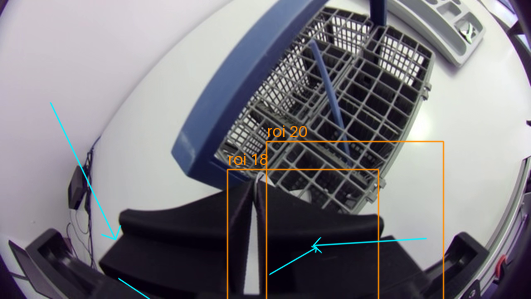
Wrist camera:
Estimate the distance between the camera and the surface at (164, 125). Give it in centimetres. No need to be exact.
Roughly 40 cm
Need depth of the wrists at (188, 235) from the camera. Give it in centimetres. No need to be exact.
Roughly 4 cm
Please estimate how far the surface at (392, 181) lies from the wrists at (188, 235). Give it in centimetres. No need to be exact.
Roughly 26 cm
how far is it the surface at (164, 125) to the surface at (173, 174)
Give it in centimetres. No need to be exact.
Roughly 13 cm
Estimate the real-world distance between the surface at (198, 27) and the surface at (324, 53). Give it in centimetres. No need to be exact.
Roughly 50 cm
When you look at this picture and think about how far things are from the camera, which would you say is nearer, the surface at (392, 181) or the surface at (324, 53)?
The surface at (324, 53)
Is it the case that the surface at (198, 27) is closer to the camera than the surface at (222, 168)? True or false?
False
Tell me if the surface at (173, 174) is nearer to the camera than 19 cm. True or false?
False
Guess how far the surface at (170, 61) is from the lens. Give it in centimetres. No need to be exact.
Roughly 49 cm
